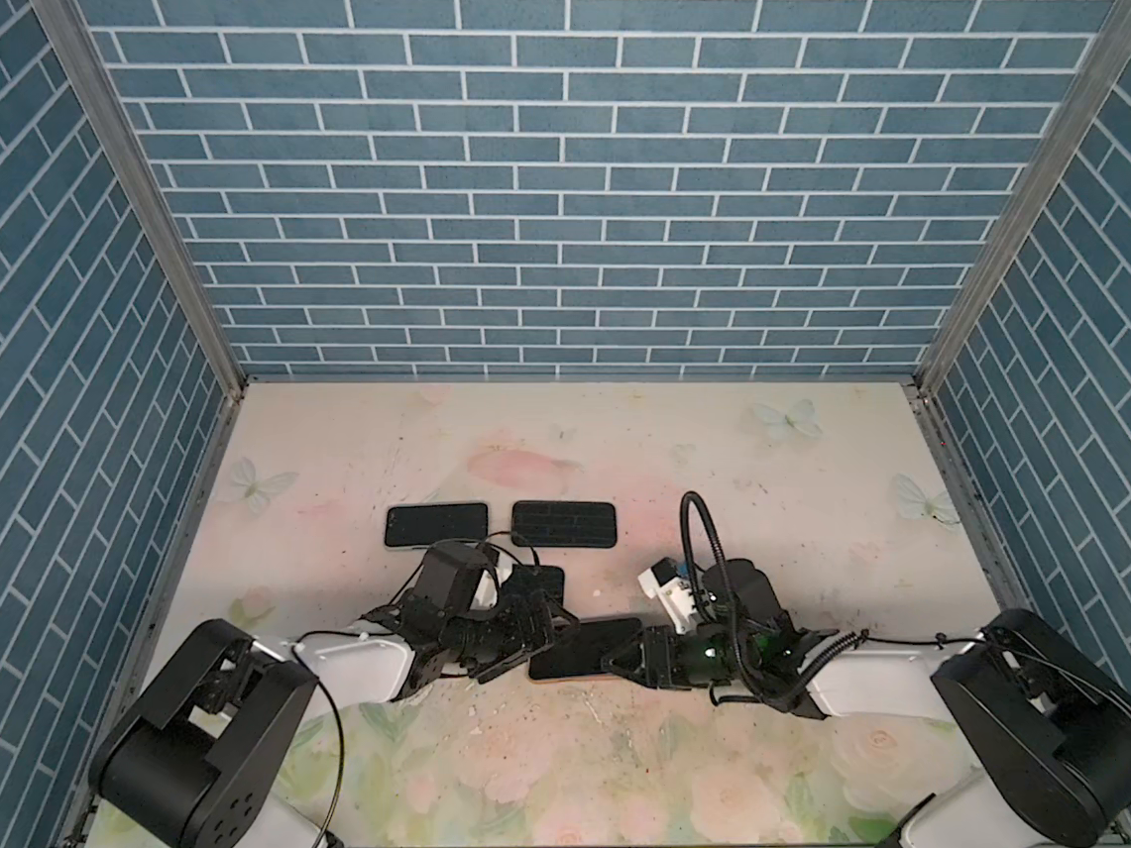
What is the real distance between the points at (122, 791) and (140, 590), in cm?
63.4
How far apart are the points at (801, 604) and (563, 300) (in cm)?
57.1
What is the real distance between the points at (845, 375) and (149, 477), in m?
1.118
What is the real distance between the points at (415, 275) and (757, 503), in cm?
61.9
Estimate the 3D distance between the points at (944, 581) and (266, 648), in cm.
89.7
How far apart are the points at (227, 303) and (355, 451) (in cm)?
31.2
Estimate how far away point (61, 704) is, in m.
0.839
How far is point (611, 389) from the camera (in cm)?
122.5
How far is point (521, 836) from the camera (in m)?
0.794
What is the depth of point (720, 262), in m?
1.091
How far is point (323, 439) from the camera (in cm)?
115.9
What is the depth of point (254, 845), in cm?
54.4
